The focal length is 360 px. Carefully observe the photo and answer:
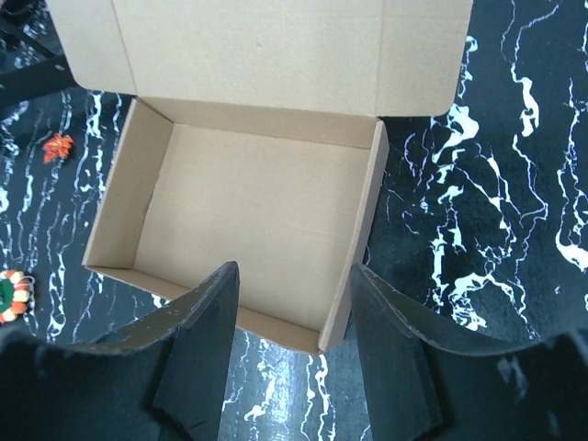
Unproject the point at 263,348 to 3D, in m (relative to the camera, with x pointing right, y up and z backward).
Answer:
(-0.033, -0.119, -0.345)

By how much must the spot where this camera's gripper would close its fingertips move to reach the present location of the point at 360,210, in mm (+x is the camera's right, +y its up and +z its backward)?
(50, 30, -125)

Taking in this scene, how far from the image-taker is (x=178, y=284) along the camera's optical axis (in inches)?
15.19

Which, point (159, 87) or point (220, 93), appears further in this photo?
point (159, 87)

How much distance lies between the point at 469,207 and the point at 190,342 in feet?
0.92

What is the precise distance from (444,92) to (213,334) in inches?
8.60

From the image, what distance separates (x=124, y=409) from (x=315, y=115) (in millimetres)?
276

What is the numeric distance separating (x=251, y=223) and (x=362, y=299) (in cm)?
25.6

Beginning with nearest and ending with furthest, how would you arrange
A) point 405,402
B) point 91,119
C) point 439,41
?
point 405,402 < point 439,41 < point 91,119

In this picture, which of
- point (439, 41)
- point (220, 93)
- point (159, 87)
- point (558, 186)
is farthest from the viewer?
point (159, 87)

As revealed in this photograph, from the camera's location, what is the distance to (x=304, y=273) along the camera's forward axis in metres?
0.34

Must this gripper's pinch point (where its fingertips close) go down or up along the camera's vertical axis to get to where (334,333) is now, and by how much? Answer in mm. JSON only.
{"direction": "down", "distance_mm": 63}

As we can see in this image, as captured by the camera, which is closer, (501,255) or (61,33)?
(501,255)

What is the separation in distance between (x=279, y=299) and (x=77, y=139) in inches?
14.26

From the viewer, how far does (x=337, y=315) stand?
0.27 metres

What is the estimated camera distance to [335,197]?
1.122 feet

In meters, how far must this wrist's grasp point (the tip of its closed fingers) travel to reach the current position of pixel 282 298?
0.20

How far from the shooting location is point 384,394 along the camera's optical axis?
9.4cm

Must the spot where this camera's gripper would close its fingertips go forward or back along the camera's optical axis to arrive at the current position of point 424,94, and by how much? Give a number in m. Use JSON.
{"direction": "forward", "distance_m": 0.098}

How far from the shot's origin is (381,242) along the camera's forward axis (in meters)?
0.32

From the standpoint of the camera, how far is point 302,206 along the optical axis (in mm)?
352

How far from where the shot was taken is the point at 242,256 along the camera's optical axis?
0.36m

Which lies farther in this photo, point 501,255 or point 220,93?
point 220,93

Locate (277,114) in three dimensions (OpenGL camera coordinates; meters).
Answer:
(-0.018, 0.098, -0.321)

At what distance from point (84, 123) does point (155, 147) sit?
0.500 ft

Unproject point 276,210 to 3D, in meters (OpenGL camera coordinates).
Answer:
(-0.022, 0.014, -0.361)

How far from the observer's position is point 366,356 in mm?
119
